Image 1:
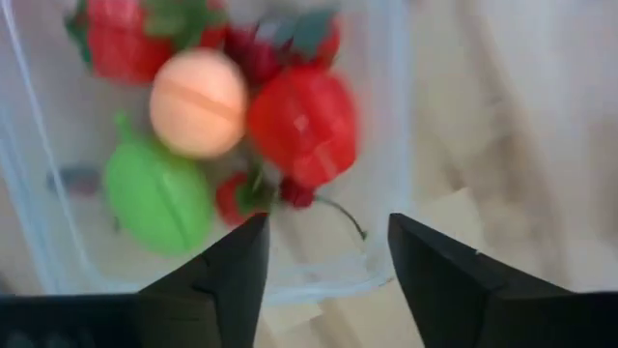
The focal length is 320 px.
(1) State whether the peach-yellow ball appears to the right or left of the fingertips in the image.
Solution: left
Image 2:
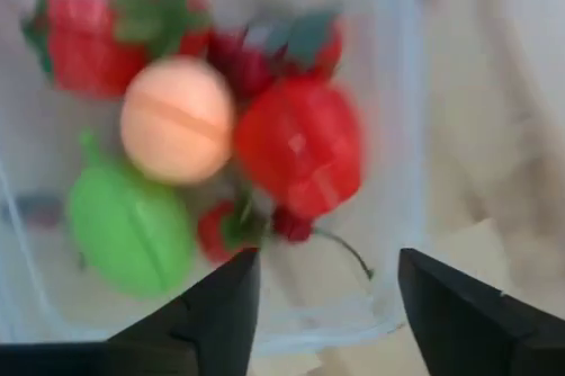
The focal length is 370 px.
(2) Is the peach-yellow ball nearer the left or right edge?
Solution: left
